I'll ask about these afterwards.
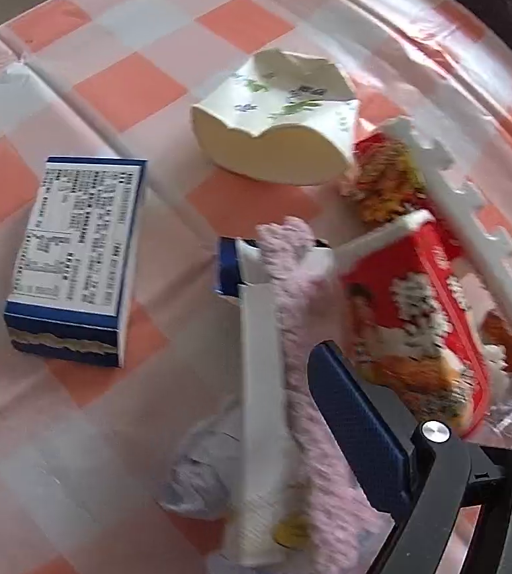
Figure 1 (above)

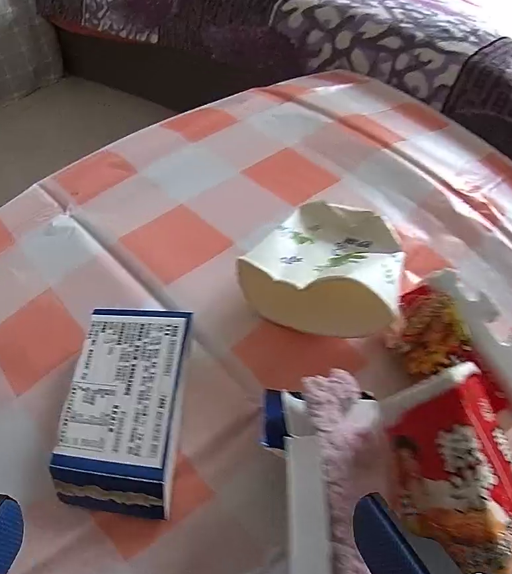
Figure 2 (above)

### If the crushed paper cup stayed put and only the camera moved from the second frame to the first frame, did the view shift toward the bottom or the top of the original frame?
the bottom

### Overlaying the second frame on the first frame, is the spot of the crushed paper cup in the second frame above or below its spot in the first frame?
below

